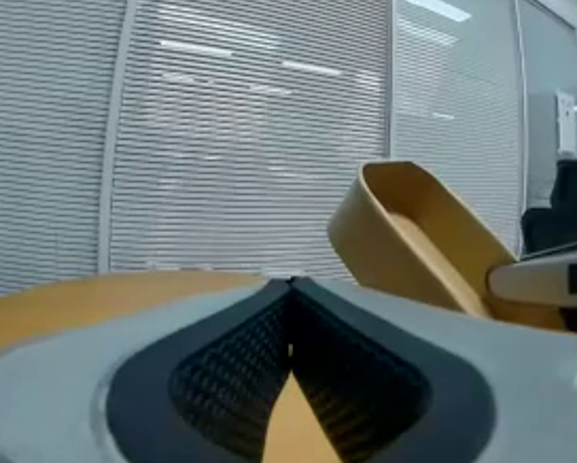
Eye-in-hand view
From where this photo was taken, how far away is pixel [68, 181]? Approximately 93 centimeters.
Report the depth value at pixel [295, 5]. Approximately 102 centimeters.
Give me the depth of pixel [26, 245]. Approximately 94 centimeters.
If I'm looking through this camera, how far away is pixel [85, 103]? Approximately 89 centimeters.
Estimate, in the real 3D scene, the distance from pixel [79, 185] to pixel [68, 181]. Approximately 4 centimeters.
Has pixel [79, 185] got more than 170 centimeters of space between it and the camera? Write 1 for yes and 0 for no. 0
